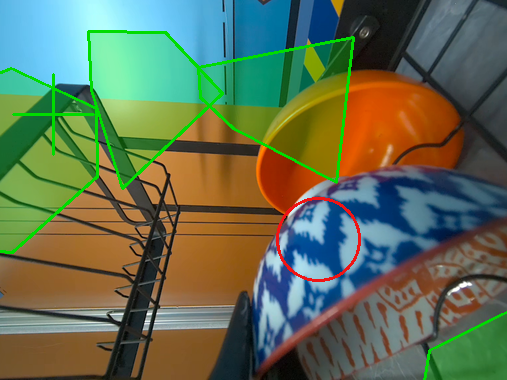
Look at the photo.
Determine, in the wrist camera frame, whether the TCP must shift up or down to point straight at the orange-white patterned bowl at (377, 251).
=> Up.
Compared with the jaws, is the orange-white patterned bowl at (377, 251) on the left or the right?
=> Right.
